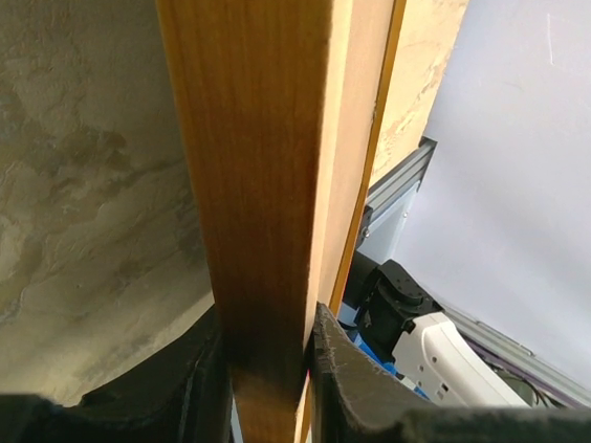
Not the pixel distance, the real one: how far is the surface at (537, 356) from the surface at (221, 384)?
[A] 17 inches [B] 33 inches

B

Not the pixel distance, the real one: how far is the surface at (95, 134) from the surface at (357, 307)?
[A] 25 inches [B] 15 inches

B

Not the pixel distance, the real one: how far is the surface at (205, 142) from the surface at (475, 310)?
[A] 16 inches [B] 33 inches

B

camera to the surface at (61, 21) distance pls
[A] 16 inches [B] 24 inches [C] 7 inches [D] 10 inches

C

